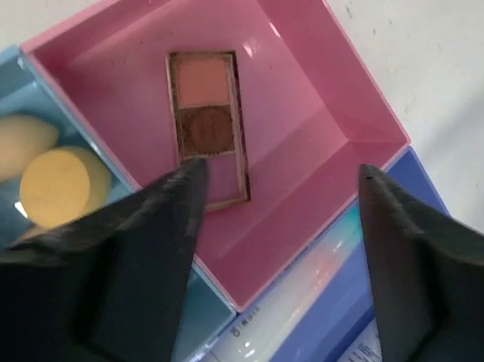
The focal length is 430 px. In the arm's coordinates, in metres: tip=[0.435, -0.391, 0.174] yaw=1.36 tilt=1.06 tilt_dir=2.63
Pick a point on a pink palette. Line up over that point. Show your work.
Pink palette: at (208, 127)
Spot straight below the gripper: (183, 167)
Error right in the picture ≈ 0.015 m
Error up in the picture ≈ 0.027 m
Picture right, in the arm's axes = (cos(yaw), sin(yaw)) = (cos(1.36), sin(1.36)) = (0.209, 0.978)
Picture up, in the arm's axes = (-sin(yaw), cos(yaw)) = (-0.978, 0.209)
Move = error right × picture right + error up × picture up = 0.015 × (0.209, 0.978) + 0.027 × (-0.978, 0.209) = (-0.023, 0.020) m
New position = tip + move = (0.435, -0.391) + (-0.023, 0.020) = (0.412, -0.371) m
Distance to move = √((-0.023)² + 0.020²) = 0.030 m
Lined up before the move (within 0.02 m)? 0.030 ≥ 0.02, so no
